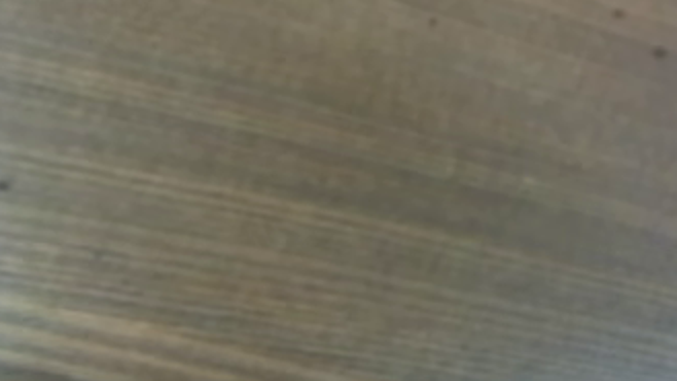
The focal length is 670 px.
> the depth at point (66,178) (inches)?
5.0 in, roughly.
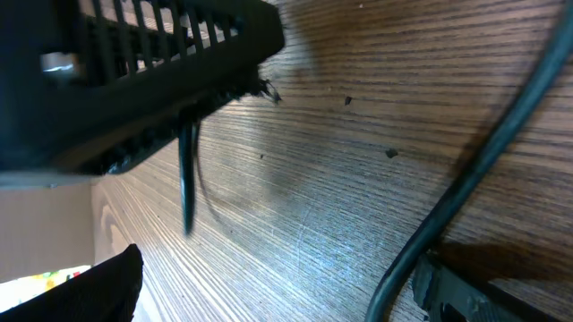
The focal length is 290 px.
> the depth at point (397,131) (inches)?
4.0 in, roughly.
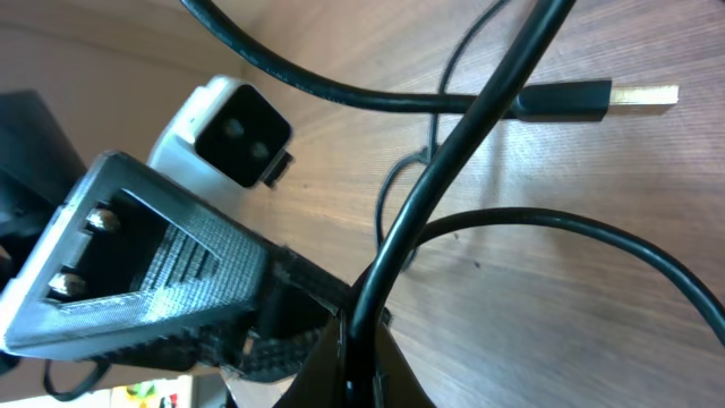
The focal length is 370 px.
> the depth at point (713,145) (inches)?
6.2 in, roughly.
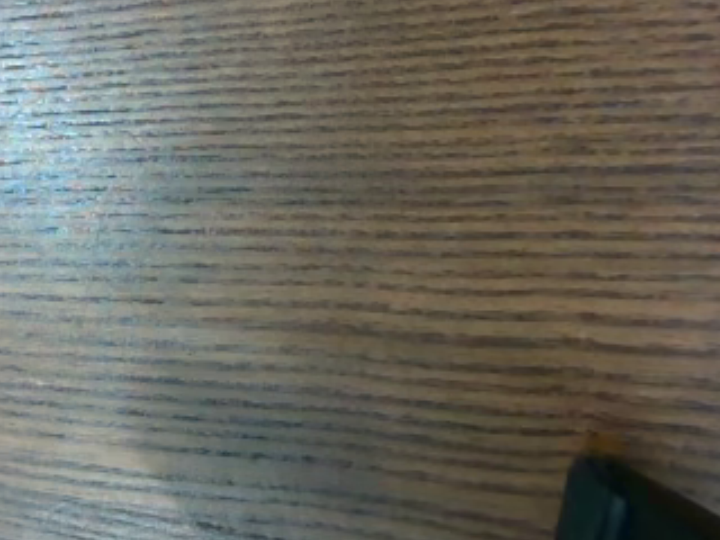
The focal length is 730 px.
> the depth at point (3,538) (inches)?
5.1 in, roughly.
